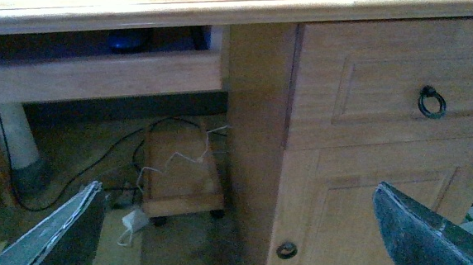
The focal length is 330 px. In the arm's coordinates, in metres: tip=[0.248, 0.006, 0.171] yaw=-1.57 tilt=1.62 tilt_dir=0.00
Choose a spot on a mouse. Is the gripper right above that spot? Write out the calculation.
Mouse: pixel (126, 40)
Spot straight below the gripper: (235, 218)
Offset right in the picture ≈ -0.108 m
Offset up in the picture ≈ 0.311 m
Picture right, in the arm's axes = (cos(yaw), sin(yaw)) = (cos(-1.57), sin(-1.57)) = (0.001, -1.000)
Picture up, in the arm's axes = (-sin(yaw), cos(yaw)) = (1.000, 0.001)
Move = offset right × picture right + offset up × picture up = -0.108 × (0.001, -1.000) + 0.311 × (1.000, 0.001) = (0.311, 0.108) m
Target = tip + move = (0.248, 0.006) + (0.311, 0.108) = (0.559, 0.114) m
Length of the move = √(0.311² + 0.108²) = 0.329 m
Lined up (within 0.02 m)? 0.329 ≥ 0.02, so no
